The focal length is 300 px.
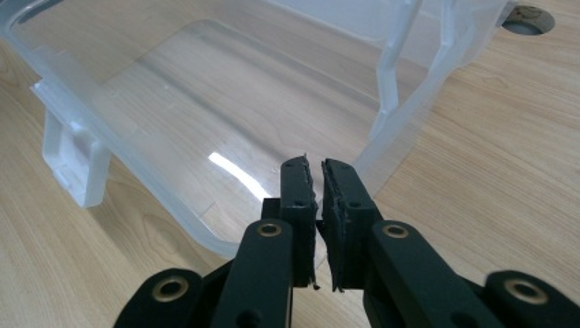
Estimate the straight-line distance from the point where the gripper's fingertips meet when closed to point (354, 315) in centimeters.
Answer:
11.6

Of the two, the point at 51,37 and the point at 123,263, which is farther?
the point at 51,37

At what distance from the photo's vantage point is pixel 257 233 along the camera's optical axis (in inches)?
2.79

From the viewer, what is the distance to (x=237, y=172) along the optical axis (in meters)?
0.247

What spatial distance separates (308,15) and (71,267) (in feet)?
1.111

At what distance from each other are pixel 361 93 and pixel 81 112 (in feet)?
0.714

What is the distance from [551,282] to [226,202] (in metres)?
0.219

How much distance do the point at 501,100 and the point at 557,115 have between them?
1.59 inches

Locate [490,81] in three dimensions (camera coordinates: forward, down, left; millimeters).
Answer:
(265, -74, -180)

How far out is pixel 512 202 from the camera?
8.10 inches

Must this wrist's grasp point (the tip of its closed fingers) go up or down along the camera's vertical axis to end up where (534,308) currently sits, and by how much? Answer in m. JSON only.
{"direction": "down", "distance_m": 0.018}

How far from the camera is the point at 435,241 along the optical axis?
199mm

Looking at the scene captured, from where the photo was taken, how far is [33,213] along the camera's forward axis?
0.822ft

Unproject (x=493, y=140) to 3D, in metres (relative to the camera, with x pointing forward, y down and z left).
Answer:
(0.233, -0.019, -0.161)

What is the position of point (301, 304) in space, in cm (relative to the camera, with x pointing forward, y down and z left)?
(19.0, 9.0, -0.8)

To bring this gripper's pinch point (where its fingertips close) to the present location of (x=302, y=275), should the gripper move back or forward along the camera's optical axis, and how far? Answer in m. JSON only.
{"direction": "back", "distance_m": 0.031}

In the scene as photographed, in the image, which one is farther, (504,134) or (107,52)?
(107,52)

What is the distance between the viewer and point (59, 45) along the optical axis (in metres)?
0.385

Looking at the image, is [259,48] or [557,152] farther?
[259,48]

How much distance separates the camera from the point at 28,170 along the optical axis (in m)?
0.277

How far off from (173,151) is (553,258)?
0.291 metres

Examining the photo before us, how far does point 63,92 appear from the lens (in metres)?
0.180

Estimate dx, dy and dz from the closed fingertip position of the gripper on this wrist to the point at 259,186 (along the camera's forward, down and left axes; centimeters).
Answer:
(12.5, 1.2, 3.3)

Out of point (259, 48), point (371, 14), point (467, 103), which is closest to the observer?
point (467, 103)

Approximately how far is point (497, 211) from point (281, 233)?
0.651 ft

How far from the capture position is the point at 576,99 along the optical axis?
244mm

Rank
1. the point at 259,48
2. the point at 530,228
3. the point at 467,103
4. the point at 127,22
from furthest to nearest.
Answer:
the point at 127,22, the point at 259,48, the point at 467,103, the point at 530,228
